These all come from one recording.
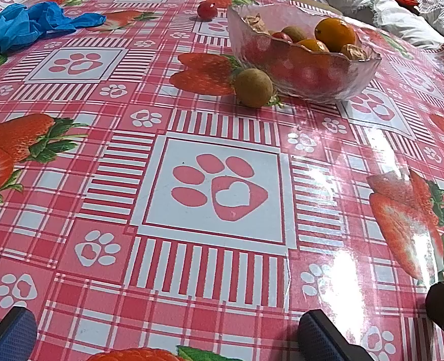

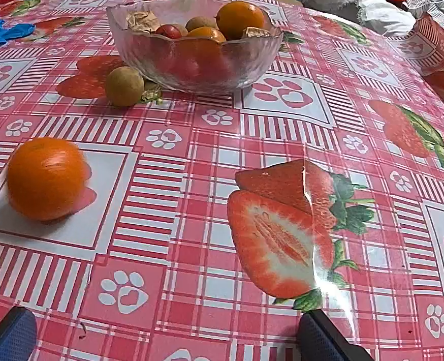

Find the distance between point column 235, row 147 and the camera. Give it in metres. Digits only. 0.181
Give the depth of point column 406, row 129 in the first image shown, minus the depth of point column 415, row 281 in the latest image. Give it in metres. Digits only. 0.100
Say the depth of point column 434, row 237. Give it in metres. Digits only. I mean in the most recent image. 0.160
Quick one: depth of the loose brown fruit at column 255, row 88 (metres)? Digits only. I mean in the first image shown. 0.198
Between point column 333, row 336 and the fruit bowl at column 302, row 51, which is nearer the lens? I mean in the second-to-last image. point column 333, row 336
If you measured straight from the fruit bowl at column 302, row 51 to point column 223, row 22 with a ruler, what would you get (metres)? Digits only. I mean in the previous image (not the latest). 0.189
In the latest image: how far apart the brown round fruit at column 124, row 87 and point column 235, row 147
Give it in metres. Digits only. 0.077
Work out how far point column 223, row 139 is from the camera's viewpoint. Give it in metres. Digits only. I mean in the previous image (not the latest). 0.182
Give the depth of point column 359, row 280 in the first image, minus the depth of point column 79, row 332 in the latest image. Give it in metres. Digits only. 0.035
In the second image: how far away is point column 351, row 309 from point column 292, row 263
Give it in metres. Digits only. 0.035
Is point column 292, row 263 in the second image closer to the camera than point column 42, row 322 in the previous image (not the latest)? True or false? False.
